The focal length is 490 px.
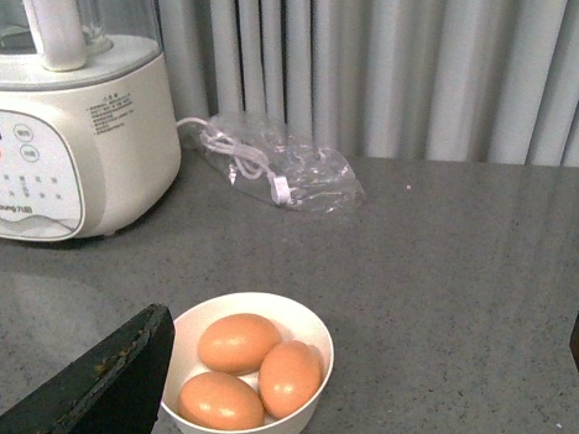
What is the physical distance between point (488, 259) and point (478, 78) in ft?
0.90

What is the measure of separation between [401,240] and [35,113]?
0.36 m

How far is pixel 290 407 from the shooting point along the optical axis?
0.31 m

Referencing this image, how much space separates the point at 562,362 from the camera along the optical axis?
36.9 cm

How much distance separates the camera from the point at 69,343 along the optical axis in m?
0.41

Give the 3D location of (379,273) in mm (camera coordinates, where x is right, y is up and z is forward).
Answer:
(87, -55, 472)

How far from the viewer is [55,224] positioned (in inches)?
18.90

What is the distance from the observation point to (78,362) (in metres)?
0.08

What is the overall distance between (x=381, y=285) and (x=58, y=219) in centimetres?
30.9

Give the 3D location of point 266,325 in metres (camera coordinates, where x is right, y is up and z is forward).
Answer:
(-0.016, -0.079, 0.363)

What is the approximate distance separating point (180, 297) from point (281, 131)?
1.010 ft

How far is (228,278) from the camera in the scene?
18.55 inches

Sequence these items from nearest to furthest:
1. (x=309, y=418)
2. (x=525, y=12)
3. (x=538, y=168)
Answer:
(x=309, y=418)
(x=525, y=12)
(x=538, y=168)

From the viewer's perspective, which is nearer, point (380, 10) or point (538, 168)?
point (380, 10)

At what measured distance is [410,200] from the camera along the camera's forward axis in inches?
23.37

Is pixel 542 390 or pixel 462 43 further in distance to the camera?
pixel 462 43

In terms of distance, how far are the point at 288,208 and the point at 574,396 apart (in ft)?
1.13

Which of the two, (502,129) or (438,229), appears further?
(502,129)

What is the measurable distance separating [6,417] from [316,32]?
24.30 inches

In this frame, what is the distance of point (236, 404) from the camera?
0.30 m

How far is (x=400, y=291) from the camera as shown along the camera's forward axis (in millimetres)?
449

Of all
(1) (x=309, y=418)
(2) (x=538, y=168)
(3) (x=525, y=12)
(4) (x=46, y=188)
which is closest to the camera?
(1) (x=309, y=418)

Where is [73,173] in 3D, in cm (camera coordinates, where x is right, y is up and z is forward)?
(-19.1, 3.9, 44.9)
